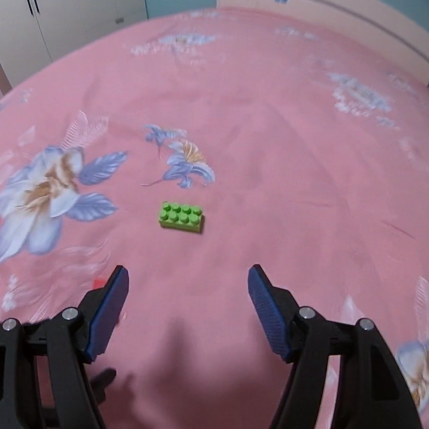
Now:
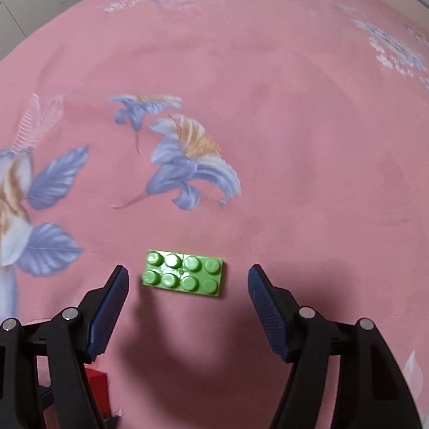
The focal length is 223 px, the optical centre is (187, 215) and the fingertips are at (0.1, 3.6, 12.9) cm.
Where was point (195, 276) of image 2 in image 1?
[187, 214]
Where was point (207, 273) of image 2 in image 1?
[193, 214]
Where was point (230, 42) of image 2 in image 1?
[221, 96]
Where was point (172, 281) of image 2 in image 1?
[175, 216]
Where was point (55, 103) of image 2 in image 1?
[101, 121]
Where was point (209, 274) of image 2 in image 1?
[194, 214]
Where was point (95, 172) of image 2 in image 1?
[131, 166]
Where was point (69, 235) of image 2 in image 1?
[109, 200]
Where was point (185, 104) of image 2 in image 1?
[188, 134]
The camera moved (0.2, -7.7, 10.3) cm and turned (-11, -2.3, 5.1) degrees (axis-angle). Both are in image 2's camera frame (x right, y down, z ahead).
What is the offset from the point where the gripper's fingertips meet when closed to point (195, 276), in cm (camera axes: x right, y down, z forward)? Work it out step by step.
Match in image 1: (187, 214)
Lens distortion: small
Without the rotation = (187, 214) rotated by (11, 2.3, -5.1) degrees = (194, 170)
Shift in y = 170 − 276 = -106 px
Pixels from centre = 170 − 215 = -45 px
Depth = (focal length × move down − pixels from centre × move ahead) ÷ shift = (223 × (-7.7) − (-45) × 10.3) ÷ (-106) = (-1717.1 − (-463.5)) ÷ (-106) = -1253.6 ÷ (-106) = 11.8 cm
Right of the camera = (x − centre x) × depth ÷ focal length = (195 − 187) × 11.8 ÷ 223 = 0.4 cm
Down from the camera = (y − centre y) × depth ÷ focal length = (276 − 215) × 11.8 ÷ 223 = 3.2 cm
Offset = (right, down, depth) − fingertips = (0.4, 3.2, 11.8) − (0.1, 3.6, 12.9) = (0.3, -0.4, -1.1) cm
Between the fingers? yes
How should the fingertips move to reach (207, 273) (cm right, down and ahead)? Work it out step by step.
Match in image 1: (193, 214)
Lens distortion: small
Without the rotation = (193, 214) rotated by (11, 2.3, -5.1) degrees = (200, 170)
Shift in y = 170 − 273 = -103 px
Pixels from centre = 170 − 215 = -45 px
Depth = (focal length × move down − pixels from centre × move ahead) ÷ shift = (223 × (-7.7) − (-45) × 10.3) ÷ (-103) = (-1717.1 − (-463.5)) ÷ (-103) = -1253.6 ÷ (-103) = 12.2 cm
Right of the camera = (x − centre x) × depth ÷ focal length = (207 − 187) × 12.2 ÷ 223 = 1.1 cm
Down from the camera = (y − centre y) × depth ÷ focal length = (273 − 215) × 12.2 ÷ 223 = 3.2 cm
Offset = (right, down, depth) − fingertips = (1.1, 3.2, 12.2) − (0.1, 3.6, 12.9) = (1.0, -0.4, -0.7) cm
Between the fingers? yes
